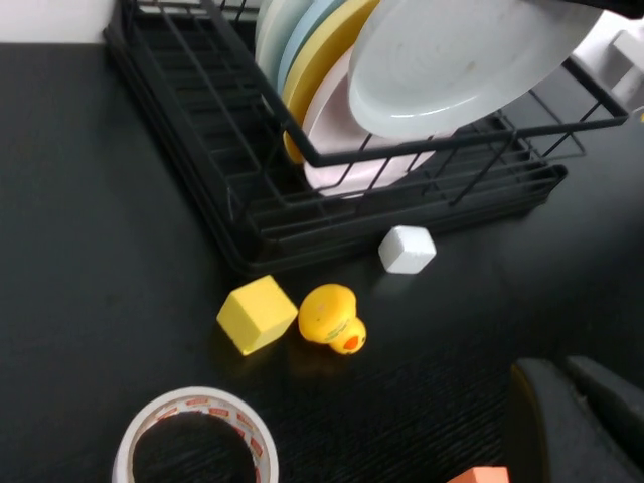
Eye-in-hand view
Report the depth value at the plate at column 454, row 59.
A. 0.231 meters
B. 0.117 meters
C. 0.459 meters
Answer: C
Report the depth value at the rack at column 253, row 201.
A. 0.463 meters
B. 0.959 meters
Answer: A
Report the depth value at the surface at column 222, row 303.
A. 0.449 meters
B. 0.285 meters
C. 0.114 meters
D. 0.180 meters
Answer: A
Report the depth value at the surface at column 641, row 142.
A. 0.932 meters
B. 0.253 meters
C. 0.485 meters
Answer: A
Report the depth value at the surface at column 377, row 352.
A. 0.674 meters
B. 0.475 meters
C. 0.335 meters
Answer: B
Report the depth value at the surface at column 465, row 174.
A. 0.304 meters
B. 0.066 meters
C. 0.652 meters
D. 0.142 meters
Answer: C
